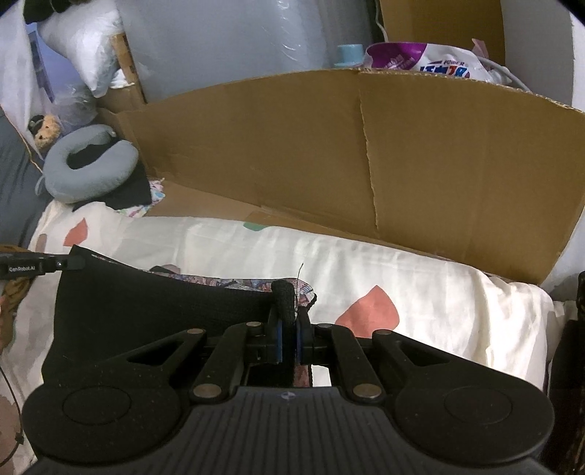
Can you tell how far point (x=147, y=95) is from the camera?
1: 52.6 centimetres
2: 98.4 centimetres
1: 52.6 centimetres
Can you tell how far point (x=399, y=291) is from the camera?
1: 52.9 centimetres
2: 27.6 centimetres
2: 27.6 centimetres
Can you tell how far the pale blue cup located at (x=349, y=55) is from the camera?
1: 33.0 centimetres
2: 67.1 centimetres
1: 33.0 centimetres
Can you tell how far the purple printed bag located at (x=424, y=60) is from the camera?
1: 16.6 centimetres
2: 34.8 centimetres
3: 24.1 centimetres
3: 24.1 centimetres
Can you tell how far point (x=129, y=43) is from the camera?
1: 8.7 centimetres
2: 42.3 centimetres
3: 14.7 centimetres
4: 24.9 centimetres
2: 42.3 centimetres
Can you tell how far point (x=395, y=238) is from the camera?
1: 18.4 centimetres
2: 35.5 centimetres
2: 35.5 centimetres
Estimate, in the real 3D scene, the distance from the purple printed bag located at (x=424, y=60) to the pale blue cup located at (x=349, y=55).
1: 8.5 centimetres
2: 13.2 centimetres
2: 13.2 centimetres
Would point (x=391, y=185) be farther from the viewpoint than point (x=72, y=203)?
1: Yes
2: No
2: No
